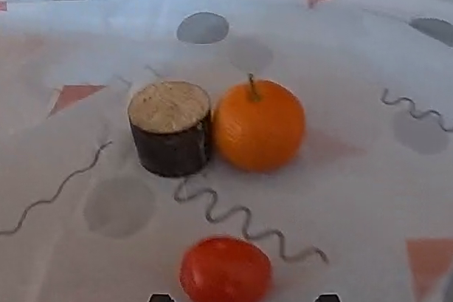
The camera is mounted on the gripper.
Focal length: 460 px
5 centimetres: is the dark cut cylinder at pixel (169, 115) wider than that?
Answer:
No.
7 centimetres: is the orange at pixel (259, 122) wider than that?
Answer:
No.
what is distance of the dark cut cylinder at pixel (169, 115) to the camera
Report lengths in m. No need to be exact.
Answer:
0.18 metres.
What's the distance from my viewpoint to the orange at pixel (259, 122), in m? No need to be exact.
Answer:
Close to 0.18 metres.
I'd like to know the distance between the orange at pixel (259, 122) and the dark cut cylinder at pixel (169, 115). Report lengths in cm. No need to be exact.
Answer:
It comes to 4 centimetres.
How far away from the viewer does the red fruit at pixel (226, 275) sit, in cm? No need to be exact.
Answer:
14 centimetres or so.
